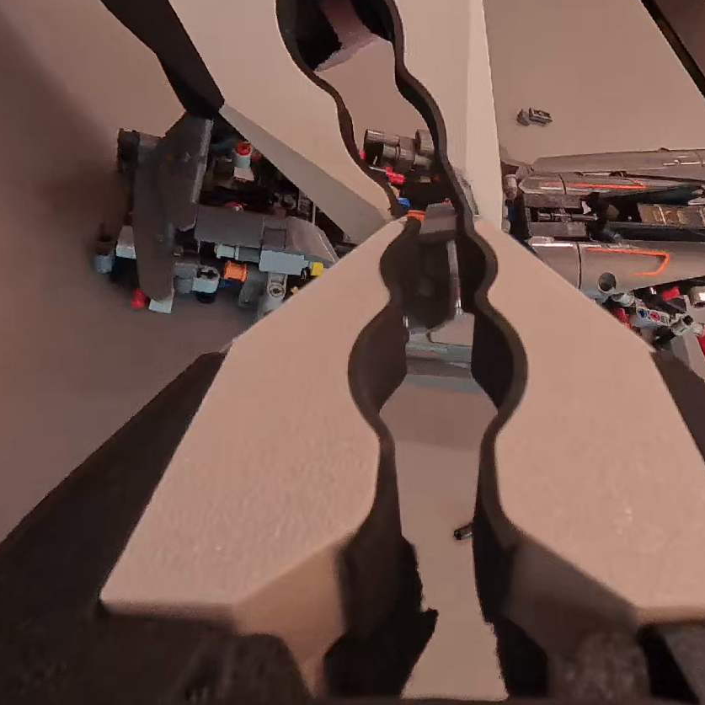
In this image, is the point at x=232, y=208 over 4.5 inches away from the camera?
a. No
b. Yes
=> b
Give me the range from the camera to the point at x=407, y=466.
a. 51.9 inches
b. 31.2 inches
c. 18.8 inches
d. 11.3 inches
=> d
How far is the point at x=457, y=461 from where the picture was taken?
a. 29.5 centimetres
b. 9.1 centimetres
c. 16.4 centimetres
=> a
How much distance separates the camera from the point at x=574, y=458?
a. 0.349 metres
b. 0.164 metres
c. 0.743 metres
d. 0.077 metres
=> d
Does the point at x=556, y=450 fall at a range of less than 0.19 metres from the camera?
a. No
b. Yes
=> b
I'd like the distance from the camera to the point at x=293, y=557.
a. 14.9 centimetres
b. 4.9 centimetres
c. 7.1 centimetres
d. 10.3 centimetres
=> c
